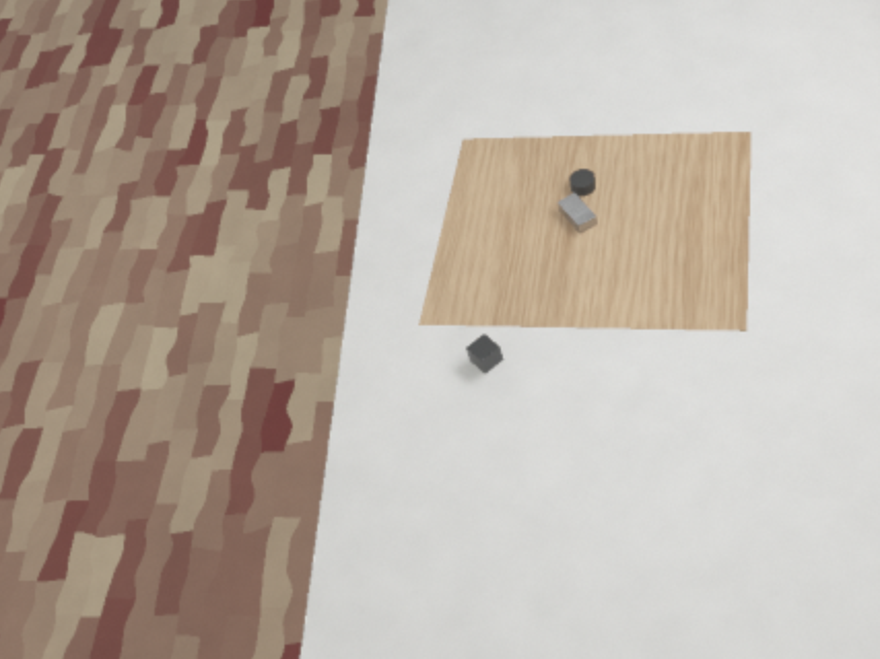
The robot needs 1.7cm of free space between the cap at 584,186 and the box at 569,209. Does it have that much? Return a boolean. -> False
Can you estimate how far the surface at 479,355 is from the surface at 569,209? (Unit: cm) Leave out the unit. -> 24.8
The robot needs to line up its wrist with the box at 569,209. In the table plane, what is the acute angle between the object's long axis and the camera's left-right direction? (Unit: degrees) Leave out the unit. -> 62
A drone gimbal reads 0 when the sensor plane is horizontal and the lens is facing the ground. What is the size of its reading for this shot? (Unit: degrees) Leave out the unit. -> 39
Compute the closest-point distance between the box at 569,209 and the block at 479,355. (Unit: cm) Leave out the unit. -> 19.8
